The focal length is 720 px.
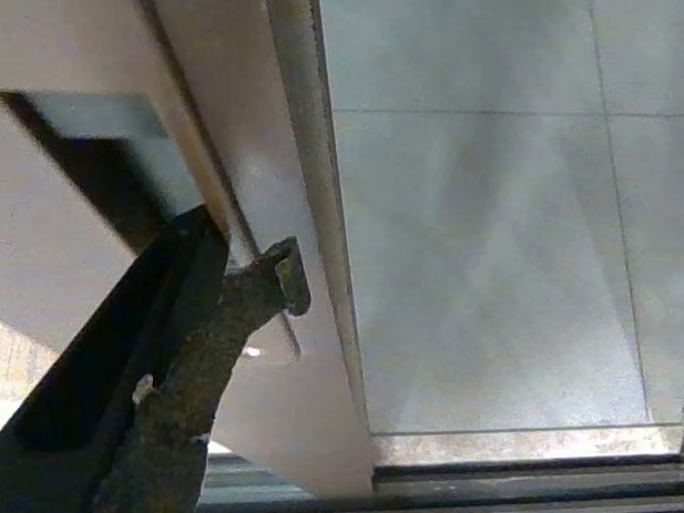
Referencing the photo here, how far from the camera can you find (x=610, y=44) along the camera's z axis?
1.358 metres

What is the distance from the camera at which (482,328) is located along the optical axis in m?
1.221

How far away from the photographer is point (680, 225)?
4.068 ft

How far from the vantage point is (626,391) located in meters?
1.168

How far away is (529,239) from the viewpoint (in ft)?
4.128

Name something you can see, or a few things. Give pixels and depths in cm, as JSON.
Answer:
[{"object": "floor track", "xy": [526, 492], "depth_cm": 111.5}]

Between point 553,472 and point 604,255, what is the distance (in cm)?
39.0

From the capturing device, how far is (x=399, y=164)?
1.322 m

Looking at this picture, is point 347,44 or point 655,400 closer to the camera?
point 655,400

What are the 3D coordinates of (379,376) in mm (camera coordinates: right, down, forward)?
(65, 199, 1216)

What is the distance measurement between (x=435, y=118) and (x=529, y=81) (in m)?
0.202

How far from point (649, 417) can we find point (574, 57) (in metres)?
0.700

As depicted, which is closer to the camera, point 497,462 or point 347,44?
point 497,462

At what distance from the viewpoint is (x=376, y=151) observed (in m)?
1.335

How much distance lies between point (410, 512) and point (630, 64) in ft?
3.046

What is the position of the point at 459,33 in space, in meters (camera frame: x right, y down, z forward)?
(0.231, -0.441, 1.392)

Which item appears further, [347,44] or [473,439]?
[347,44]

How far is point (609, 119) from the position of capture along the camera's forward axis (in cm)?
131.2
